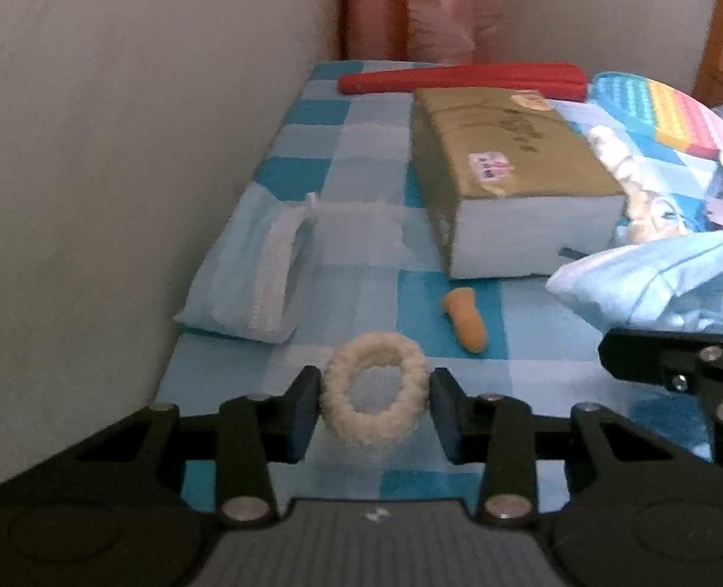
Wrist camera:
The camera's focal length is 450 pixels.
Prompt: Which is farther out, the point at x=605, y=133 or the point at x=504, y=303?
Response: The point at x=605, y=133.

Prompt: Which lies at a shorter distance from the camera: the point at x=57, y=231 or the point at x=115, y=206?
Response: The point at x=57, y=231.

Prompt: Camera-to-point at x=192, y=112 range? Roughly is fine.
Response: 0.20 m.

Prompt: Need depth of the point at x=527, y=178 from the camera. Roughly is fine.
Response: 0.19 m.

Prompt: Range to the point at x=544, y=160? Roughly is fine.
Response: 0.20 m.

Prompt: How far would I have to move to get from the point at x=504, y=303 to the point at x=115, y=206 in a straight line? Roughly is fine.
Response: 0.19 m.

